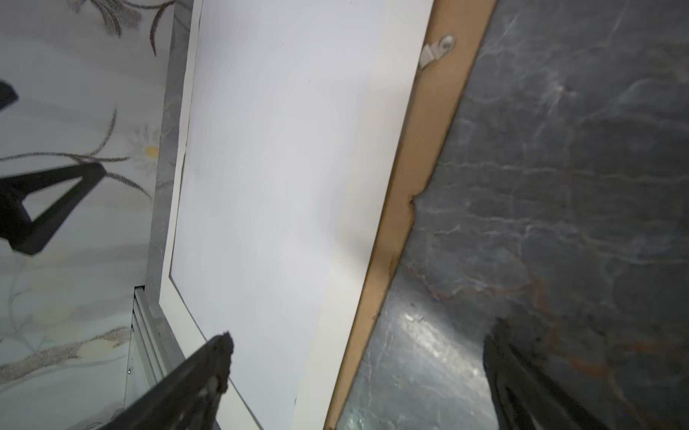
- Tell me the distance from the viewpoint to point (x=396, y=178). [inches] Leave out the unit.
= 4.7
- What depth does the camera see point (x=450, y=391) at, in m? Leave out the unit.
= 0.104
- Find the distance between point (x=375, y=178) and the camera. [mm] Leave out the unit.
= 126
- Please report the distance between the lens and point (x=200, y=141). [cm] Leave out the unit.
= 28.2
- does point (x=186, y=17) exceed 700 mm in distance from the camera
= no
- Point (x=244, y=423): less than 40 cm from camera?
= yes
